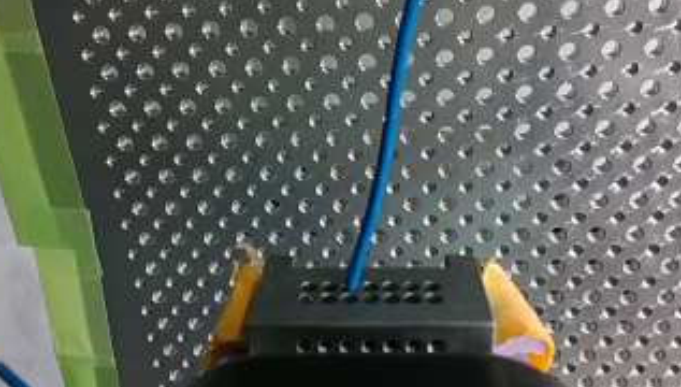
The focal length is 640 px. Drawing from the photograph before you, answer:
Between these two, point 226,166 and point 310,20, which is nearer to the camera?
point 310,20

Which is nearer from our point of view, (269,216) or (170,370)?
(269,216)

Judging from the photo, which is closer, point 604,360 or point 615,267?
point 615,267

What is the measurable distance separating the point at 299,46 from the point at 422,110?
2.83 inches

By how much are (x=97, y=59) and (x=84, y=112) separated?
0.107 feet

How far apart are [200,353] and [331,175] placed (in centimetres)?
15.6

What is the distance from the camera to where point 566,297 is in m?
0.371

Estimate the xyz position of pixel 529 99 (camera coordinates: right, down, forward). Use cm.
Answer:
(9.7, -4.8, 33.0)

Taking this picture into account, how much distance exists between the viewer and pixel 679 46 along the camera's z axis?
0.310 m

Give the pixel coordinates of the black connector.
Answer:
(370, 330)

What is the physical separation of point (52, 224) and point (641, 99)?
341 mm

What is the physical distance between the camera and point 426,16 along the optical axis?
0.321m

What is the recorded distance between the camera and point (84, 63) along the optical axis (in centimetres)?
35.6

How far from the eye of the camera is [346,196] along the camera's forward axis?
365 mm

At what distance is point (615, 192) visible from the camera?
1.124 feet

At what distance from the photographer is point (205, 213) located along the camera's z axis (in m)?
0.382

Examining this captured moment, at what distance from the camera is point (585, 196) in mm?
346

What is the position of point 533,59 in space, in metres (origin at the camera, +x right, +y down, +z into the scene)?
(0.097, -0.067, 0.322)
